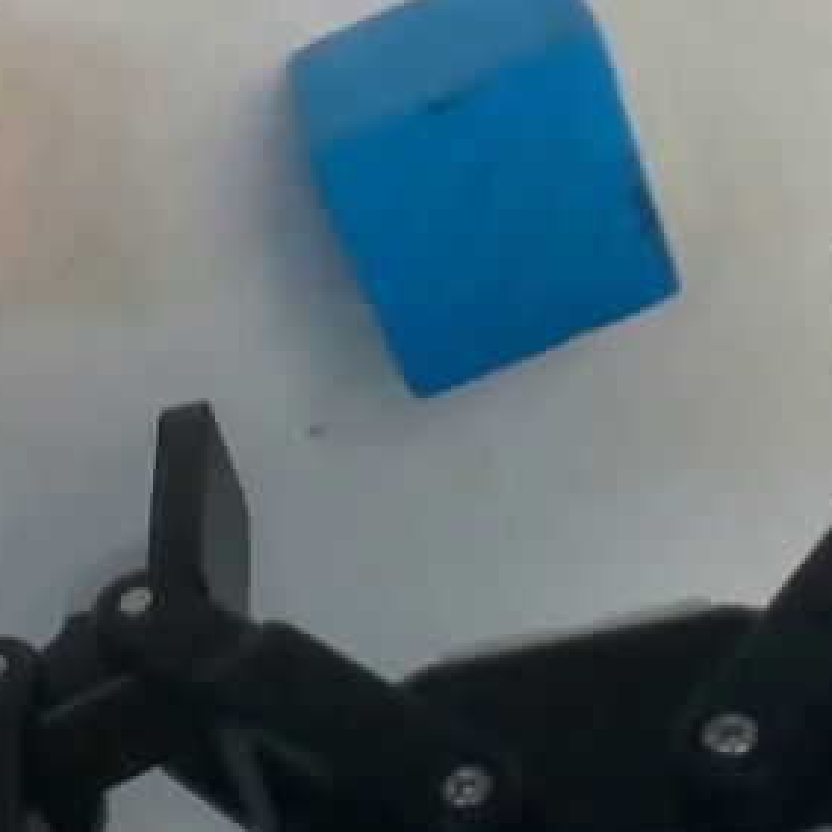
Before the grasp: does the blue cube fit within a 3 cm grip aperture? Reply YES or NO.

NO.

